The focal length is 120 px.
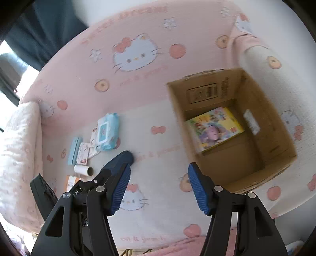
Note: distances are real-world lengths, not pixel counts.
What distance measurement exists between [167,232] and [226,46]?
0.758m

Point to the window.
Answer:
[8,65]

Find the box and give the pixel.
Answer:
(276, 128)

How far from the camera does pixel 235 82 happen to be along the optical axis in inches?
12.17

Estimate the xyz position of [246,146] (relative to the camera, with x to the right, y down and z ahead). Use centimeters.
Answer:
(30.3, 4.5, 33.7)

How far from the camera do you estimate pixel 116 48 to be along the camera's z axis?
1.198 feet

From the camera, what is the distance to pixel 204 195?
72 millimetres

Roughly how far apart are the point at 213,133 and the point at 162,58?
13.83 inches

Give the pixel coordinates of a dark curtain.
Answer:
(49,25)

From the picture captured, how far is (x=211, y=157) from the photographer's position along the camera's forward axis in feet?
1.182

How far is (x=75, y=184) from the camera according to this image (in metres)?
0.122

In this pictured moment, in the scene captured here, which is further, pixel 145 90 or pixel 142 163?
pixel 145 90

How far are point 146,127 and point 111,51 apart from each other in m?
0.349

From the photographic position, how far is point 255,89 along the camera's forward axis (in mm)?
240

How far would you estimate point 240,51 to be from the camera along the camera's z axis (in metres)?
0.301

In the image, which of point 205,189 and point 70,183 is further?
point 70,183

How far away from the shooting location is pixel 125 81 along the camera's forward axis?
481mm

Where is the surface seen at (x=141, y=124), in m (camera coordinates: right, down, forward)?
(-0.074, -0.036, 0.507)

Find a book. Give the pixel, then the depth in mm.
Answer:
(214, 129), 383 mm

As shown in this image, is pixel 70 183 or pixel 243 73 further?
pixel 70 183

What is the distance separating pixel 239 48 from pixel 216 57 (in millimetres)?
131
